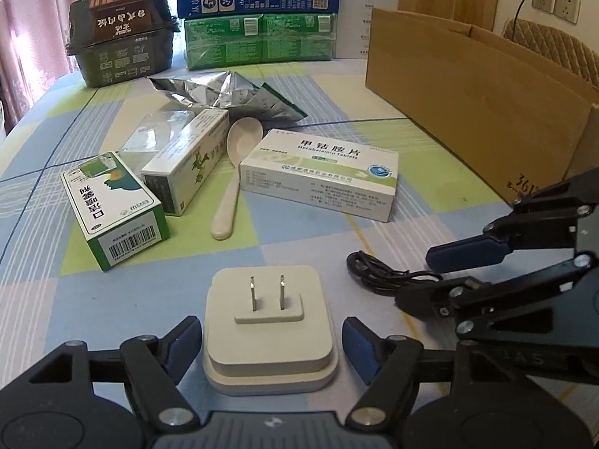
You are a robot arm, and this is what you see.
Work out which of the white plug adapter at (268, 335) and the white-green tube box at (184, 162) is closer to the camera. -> The white plug adapter.
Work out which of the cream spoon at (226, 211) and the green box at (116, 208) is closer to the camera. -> The green box.
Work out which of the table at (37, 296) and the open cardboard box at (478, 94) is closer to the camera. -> The table.
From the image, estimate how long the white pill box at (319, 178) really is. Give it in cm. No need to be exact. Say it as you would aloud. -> Twelve centimetres.
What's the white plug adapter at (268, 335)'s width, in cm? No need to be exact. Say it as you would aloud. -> Five centimetres.
